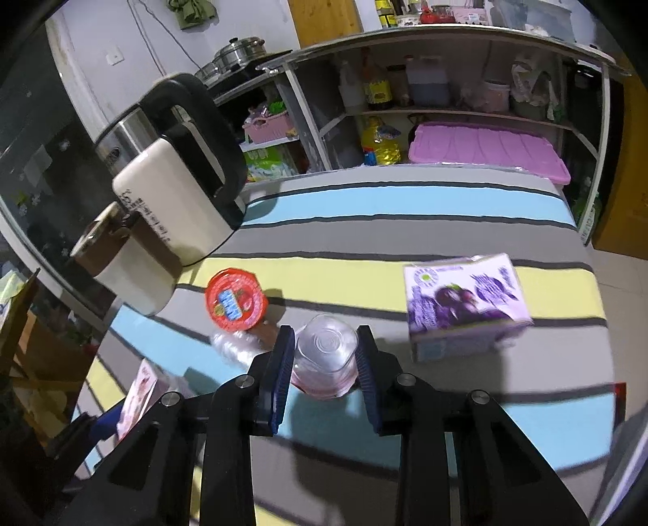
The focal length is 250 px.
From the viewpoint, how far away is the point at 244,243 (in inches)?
11.25

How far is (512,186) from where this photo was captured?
19.7 centimetres

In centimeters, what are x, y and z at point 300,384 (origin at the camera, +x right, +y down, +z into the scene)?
(-1.2, 6.1, 12.4)

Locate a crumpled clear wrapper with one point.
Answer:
(235, 344)

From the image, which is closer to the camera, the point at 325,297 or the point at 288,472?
the point at 288,472

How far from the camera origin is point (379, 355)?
0.303 feet

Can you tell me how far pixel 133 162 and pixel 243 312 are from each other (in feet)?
0.715

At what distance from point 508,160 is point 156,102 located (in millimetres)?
798

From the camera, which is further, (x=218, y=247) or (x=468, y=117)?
(x=468, y=117)

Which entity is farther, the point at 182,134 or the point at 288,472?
the point at 182,134

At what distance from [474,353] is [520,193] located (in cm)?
18.3

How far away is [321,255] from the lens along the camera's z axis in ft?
0.743

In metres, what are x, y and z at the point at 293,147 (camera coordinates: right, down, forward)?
(-0.119, -0.512, 0.929)

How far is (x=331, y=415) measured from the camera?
0.136 metres

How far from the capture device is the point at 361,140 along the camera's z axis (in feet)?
3.520

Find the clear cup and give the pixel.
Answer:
(326, 356)

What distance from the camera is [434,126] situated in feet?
2.463

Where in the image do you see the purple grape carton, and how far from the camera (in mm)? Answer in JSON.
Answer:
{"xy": [465, 303], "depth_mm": 116}

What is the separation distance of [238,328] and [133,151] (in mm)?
242

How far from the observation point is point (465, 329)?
107 millimetres
